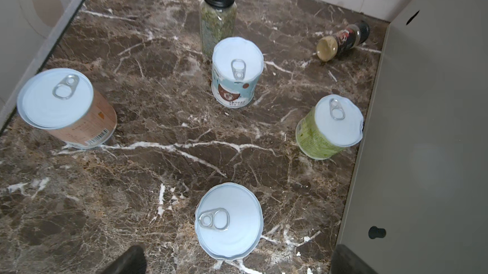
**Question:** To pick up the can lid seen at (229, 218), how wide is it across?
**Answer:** 0.073 meters

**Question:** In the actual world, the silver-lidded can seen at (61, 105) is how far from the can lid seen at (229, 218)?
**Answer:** 0.226 meters

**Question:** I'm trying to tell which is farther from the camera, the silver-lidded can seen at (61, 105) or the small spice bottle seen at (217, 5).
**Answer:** the small spice bottle

